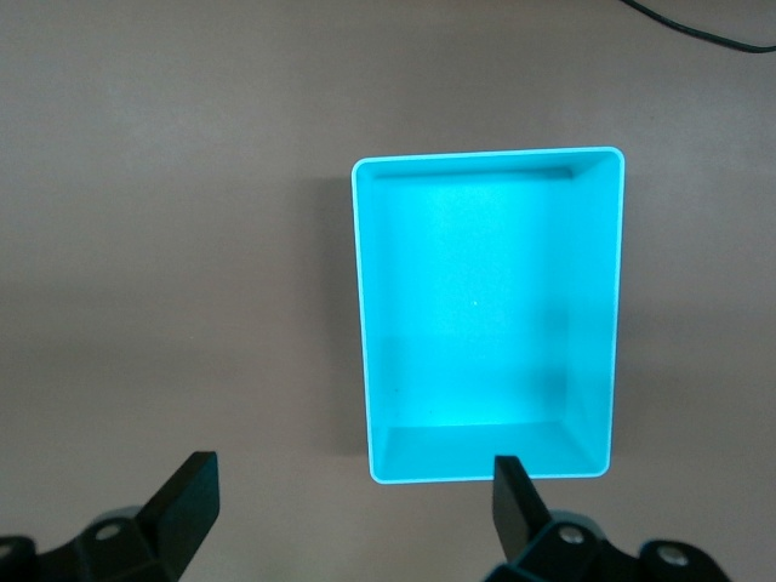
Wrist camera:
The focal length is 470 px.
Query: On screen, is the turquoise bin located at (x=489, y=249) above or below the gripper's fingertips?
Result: Above
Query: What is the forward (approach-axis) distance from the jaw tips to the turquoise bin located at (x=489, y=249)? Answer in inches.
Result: 14.8 inches
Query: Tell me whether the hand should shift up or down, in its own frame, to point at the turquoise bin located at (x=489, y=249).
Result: Up
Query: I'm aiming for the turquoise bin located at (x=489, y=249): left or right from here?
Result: Right
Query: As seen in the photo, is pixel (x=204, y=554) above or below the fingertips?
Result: Below
